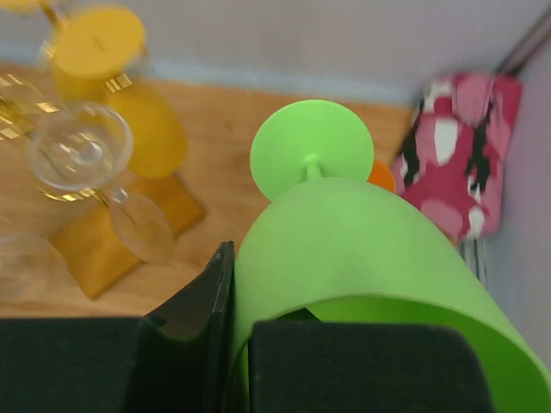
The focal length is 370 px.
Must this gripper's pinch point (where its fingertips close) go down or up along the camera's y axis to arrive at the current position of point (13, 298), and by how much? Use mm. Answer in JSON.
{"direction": "down", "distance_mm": 120}

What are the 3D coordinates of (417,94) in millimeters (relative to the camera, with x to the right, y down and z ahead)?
(267, -213, 709)

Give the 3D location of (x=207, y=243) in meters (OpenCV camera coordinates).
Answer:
(-0.108, 0.058, 0.585)

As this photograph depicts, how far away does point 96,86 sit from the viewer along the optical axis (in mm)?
292

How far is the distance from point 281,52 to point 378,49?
16.5 centimetres

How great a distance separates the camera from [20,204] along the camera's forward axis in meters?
0.591

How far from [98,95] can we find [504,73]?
632 millimetres

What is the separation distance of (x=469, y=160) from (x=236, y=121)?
15.47 inches

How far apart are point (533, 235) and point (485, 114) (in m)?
0.204

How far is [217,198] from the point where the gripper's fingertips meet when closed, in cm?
47.4

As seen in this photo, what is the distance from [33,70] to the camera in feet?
2.268

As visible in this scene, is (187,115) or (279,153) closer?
(279,153)

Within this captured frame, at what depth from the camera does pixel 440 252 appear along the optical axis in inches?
3.81

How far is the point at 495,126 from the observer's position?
60.6 cm

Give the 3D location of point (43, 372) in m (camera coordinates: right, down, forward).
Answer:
(-0.019, 0.014, 0.030)

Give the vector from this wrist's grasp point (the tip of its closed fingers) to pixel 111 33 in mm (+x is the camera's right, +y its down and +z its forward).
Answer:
(-121, -159, 144)

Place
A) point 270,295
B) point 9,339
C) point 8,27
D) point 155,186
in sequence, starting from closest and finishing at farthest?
point 9,339 → point 270,295 → point 155,186 → point 8,27

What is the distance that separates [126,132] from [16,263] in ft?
1.450

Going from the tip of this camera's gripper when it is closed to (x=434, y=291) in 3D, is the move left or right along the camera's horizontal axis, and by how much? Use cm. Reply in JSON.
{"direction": "right", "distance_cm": 4.7}

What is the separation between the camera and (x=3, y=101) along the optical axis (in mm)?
285

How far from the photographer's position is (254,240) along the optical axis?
115mm

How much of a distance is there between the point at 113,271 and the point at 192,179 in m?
0.194

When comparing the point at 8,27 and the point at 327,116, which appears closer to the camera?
the point at 327,116

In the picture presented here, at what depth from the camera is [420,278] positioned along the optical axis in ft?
0.273

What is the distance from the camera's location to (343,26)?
0.587 meters

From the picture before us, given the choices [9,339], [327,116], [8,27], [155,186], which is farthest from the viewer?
[8,27]

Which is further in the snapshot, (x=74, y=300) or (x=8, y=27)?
(x=8, y=27)
